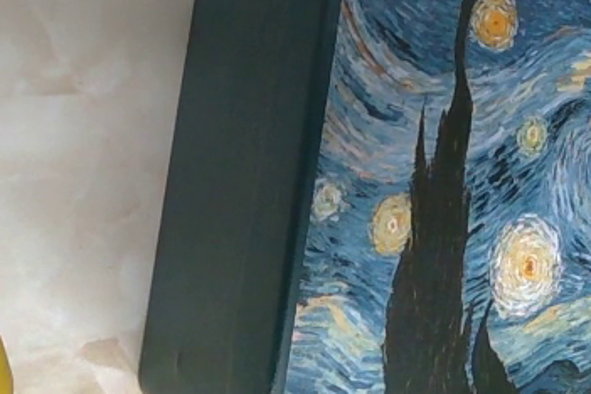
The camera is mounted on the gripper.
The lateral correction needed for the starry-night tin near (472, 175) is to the right.
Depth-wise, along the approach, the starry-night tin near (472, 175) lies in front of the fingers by 4.9cm.
